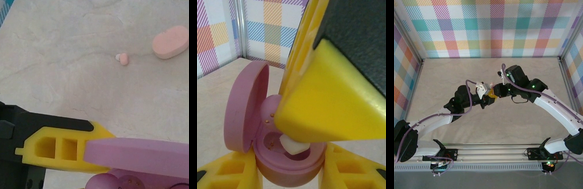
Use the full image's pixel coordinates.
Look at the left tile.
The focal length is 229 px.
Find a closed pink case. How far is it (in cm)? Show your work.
Position in the image: (171, 42)
Edge pixels: (166, 30), (177, 54)
Size in the image = √((177 − 166)² + (54 − 30)²) = 26 px
Actual size ≈ 4.3 cm
Depth = focal length × actual size / size in the image = 229 × 4.3 / 26 = 37.9 cm
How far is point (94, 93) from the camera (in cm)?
42.8
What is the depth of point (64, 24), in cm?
50.5
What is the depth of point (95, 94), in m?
0.43
